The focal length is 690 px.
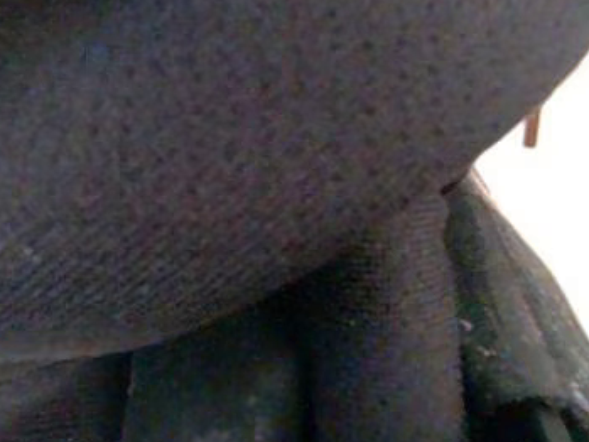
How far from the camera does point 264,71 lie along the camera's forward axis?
0.050 m

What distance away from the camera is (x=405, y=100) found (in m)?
0.053

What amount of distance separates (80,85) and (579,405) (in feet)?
0.157

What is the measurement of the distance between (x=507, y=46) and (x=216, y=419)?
0.125 feet

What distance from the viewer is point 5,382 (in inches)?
2.87

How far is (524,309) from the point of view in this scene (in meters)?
0.063

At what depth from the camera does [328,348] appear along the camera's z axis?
57 millimetres

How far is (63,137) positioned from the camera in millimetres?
49

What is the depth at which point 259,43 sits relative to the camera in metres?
0.050

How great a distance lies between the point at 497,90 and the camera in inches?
2.17

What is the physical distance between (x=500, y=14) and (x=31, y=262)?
0.136ft

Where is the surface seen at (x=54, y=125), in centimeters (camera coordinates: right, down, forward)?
(-1.8, -0.7, 4.9)

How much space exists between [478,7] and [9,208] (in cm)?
3.9

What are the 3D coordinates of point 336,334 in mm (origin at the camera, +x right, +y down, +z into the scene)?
(3, 9, 56)

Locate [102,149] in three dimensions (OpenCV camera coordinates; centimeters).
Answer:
(-1.4, -0.5, 4.9)

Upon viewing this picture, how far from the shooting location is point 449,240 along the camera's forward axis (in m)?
0.065
